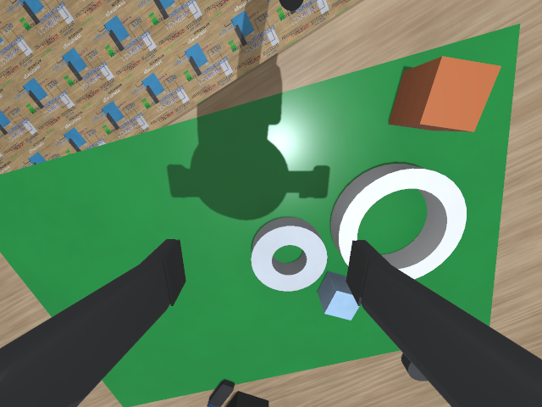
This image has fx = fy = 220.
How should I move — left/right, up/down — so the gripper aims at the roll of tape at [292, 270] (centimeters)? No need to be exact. Right 2 centimeters, down 8 centimeters
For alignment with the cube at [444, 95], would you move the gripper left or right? Right
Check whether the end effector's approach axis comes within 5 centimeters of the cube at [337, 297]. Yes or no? No
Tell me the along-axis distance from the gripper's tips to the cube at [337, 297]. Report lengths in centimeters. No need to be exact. Approximately 8 centimeters
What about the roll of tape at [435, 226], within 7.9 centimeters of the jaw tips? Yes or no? No
